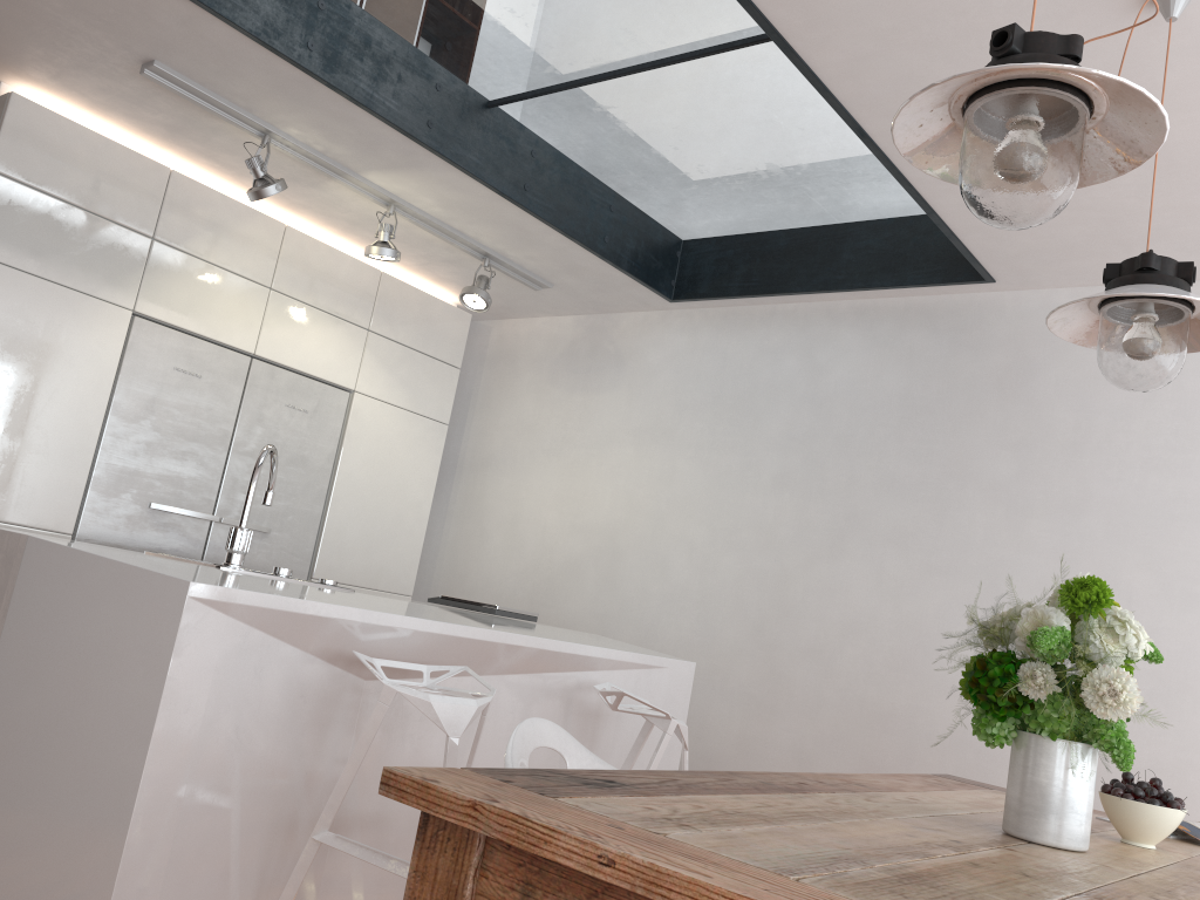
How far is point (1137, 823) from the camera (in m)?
1.864
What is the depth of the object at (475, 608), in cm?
402.7
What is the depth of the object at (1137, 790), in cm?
191.2
